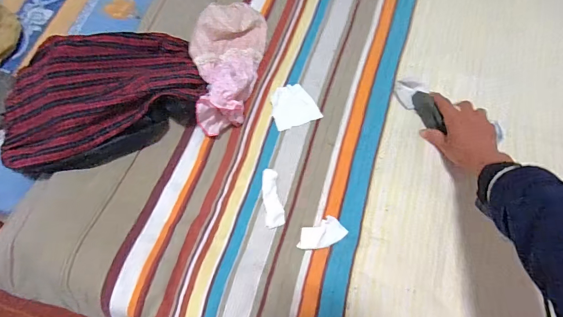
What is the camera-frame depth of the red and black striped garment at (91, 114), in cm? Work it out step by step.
Opposite edges: (9, 92), (205, 92)
Actual span across the line of sight ~ 29.6 cm
Span in the image = 205 - 9 = 196 px
Focal length ~ 340 px
Depth = focal length * actual span / span in the image = 340 * 29.6 / 196 = 51.3 cm
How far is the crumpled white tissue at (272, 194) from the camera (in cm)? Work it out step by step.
Opposite edges: (269, 168), (276, 227)
Actual span across the line of sight ~ 8.8 cm
Span in the image = sqrt((276 - 269)**2 + (227 - 168)**2) = 59 px
Depth = focal length * actual span / span in the image = 340 * 8.8 / 59 = 50.7 cm
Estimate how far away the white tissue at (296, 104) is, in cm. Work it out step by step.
Opposite edges: (272, 116), (315, 102)
Actual span across the line of sight ~ 7.5 cm
Span in the image = sqrt((315 - 272)**2 + (116 - 102)**2) = 45 px
Depth = focal length * actual span / span in the image = 340 * 7.5 / 45 = 56.7 cm
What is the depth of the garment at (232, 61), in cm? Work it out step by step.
Opposite edges: (243, 3), (206, 134)
Actual span across the line of sight ~ 22.5 cm
Span in the image = sqrt((243 - 206)**2 + (134 - 3)**2) = 136 px
Depth = focal length * actual span / span in the image = 340 * 22.5 / 136 = 56.2 cm
